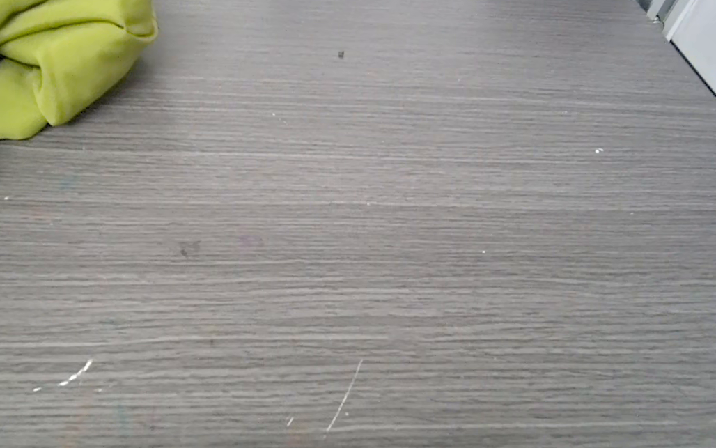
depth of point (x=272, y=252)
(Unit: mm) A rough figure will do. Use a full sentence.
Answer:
In this image, the depth of point (x=272, y=252) is roughly 193mm.
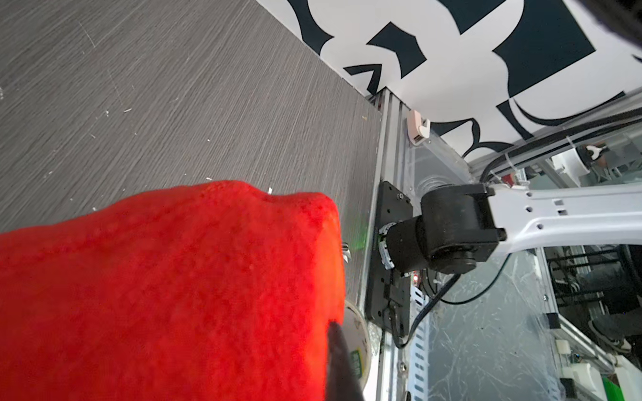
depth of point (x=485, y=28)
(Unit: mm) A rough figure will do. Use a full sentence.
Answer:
In this image, the depth of point (x=485, y=28) is roughly 509mm.
